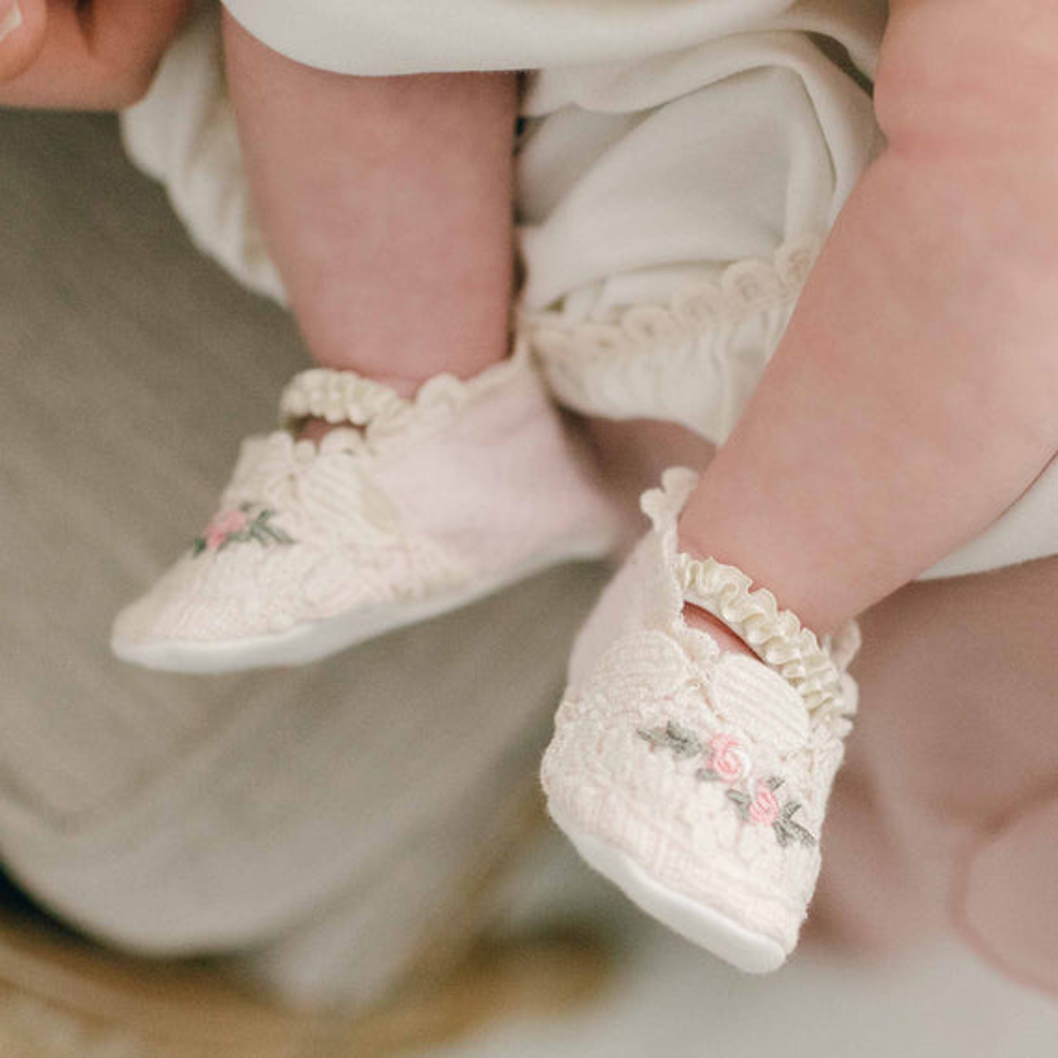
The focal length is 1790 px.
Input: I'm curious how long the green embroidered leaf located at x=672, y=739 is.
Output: 1.1 centimeters
